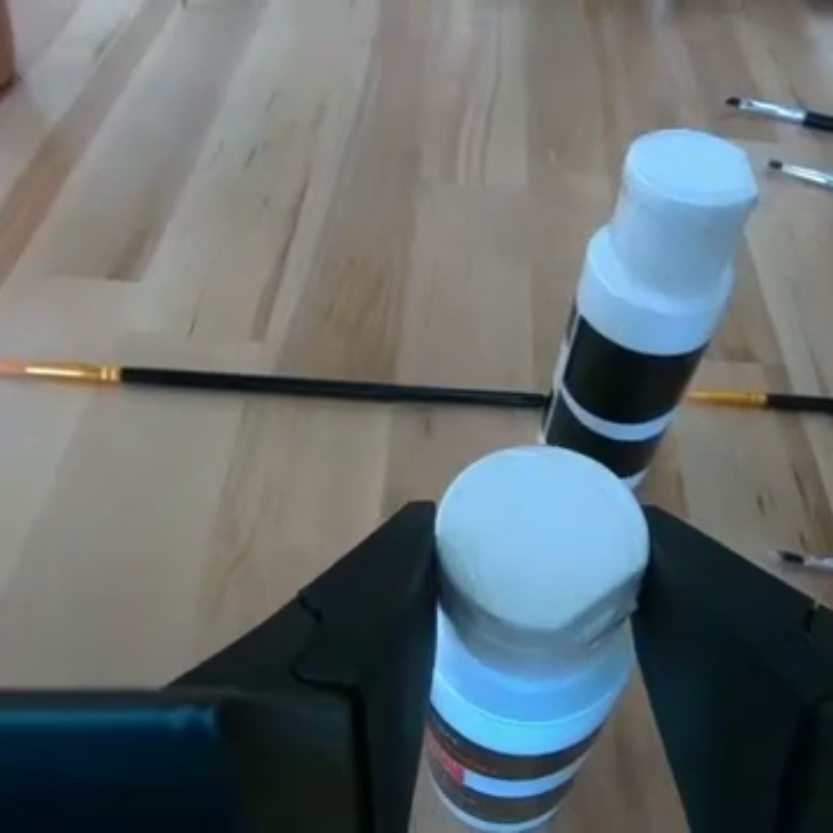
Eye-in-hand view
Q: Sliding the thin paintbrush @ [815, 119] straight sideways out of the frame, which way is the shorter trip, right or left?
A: Right
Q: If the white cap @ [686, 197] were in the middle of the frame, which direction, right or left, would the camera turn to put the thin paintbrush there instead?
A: Right
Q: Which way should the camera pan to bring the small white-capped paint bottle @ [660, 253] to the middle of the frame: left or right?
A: Right
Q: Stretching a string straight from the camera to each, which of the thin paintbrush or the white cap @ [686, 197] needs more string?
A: The thin paintbrush
